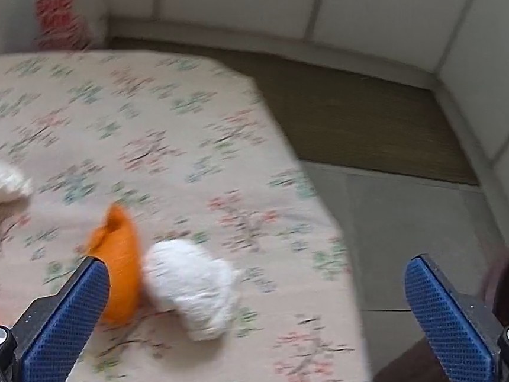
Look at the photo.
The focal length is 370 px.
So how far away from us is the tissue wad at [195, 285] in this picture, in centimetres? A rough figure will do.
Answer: 21 centimetres
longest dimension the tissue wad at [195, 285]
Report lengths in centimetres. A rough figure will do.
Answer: 7 centimetres
